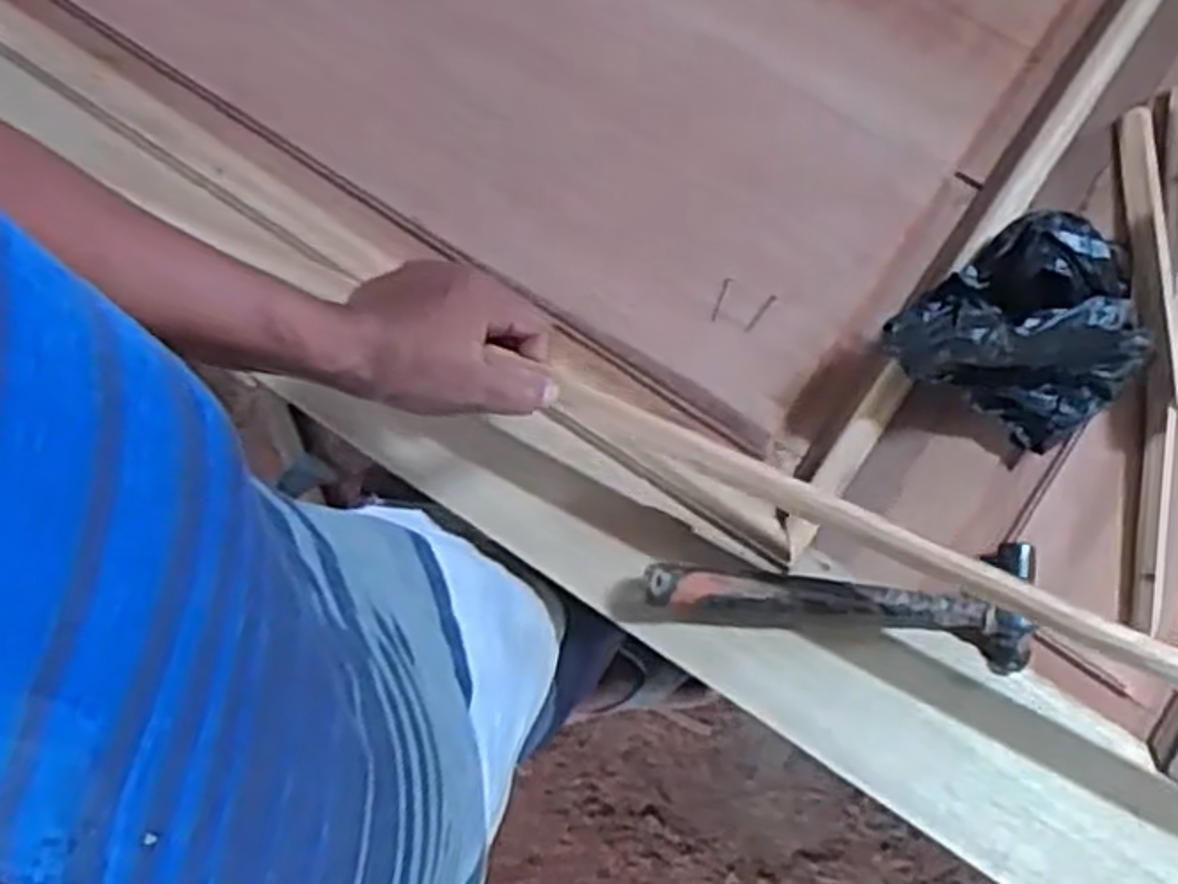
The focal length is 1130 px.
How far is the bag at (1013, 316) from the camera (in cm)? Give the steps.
Opposite edges: (912, 381), (1101, 230)
True size ≈ 15.2 cm
Apparent size = √((1101 − 912)² + (381 − 230)²) = 242 px
Depth = focal length × true size ÷ apparent size = 1130 × 15.2 ÷ 242 = 71.0 cm
